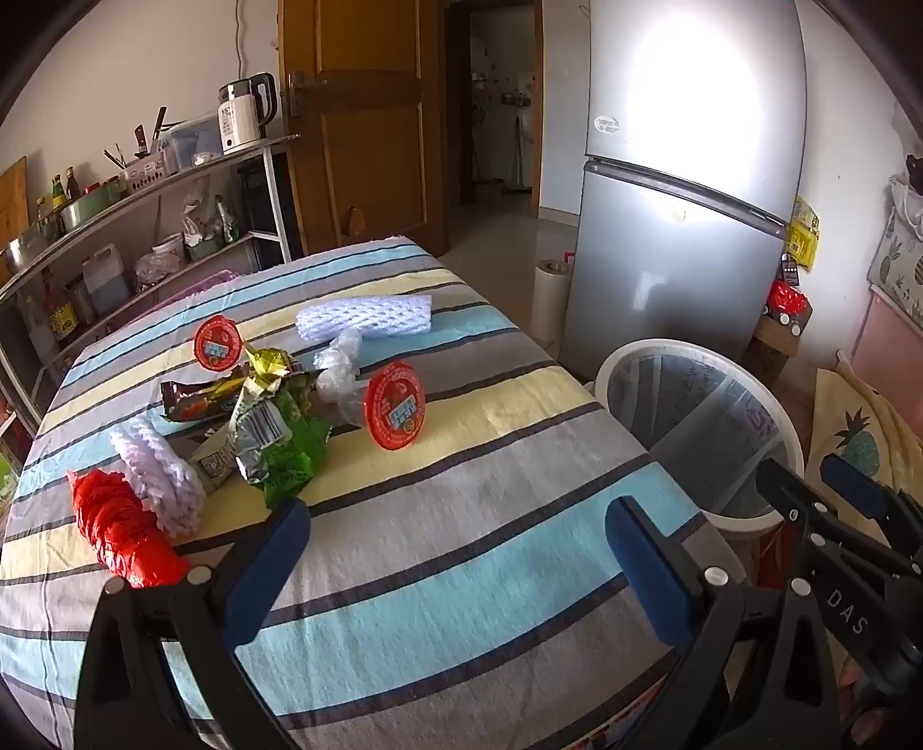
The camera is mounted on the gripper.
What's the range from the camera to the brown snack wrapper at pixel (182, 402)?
0.193 m
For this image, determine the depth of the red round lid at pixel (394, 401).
0.188 m
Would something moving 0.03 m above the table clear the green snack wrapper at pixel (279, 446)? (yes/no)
no
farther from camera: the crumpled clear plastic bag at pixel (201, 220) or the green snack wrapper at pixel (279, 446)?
the crumpled clear plastic bag
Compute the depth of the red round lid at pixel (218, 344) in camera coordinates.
0.252 m
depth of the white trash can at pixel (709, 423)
0.352 m
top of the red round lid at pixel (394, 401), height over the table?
0.039 m
